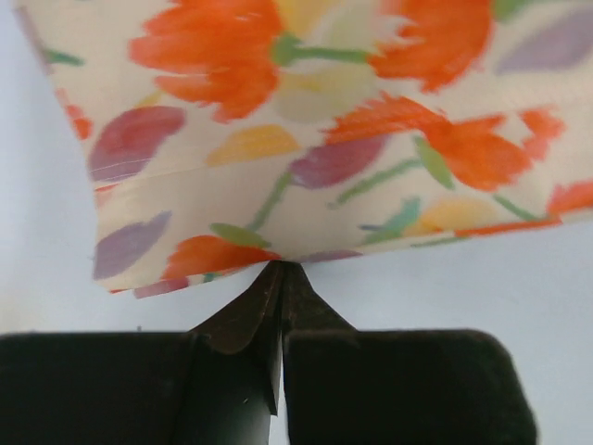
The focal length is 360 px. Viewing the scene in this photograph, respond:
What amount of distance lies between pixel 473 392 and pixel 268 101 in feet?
0.326

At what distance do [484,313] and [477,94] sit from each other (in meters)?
0.094

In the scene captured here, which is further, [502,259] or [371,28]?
[502,259]

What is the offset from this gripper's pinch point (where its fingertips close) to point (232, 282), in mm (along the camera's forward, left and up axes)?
(4, 23, -7)

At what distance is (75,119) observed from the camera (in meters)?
0.121

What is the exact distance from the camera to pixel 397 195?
12.0cm

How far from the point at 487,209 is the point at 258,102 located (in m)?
0.083

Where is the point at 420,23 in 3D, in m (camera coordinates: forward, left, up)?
(0.100, -0.034, 0.057)

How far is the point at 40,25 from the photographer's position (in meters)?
0.109

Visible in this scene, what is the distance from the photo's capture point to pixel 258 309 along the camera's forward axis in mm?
92

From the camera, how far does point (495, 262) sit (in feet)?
0.461

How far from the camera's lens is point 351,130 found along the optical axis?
113 millimetres

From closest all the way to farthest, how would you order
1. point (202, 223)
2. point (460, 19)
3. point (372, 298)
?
1. point (460, 19)
2. point (202, 223)
3. point (372, 298)

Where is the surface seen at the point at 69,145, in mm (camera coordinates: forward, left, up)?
(130, 83, 30)

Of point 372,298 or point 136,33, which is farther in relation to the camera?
point 372,298

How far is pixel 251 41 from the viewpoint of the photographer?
0.104 m

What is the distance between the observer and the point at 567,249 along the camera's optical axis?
0.137m

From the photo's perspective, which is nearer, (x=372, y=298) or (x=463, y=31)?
(x=463, y=31)

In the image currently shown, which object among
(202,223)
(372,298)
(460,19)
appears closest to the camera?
(460,19)

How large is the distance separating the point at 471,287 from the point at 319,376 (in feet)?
0.448

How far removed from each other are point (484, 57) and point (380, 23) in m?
0.032

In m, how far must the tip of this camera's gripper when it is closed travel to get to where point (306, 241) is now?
0.025

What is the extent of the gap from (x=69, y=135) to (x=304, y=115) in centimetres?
8.7

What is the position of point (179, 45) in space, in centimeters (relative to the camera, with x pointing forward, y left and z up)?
(10.6, 3.5, 5.4)

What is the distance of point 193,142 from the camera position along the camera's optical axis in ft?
0.386

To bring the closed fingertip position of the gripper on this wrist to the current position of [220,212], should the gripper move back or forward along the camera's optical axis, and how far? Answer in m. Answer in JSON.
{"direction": "back", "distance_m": 0.024}

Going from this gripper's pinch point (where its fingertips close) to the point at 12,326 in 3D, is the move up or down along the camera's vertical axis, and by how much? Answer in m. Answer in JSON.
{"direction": "down", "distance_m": 0.033}
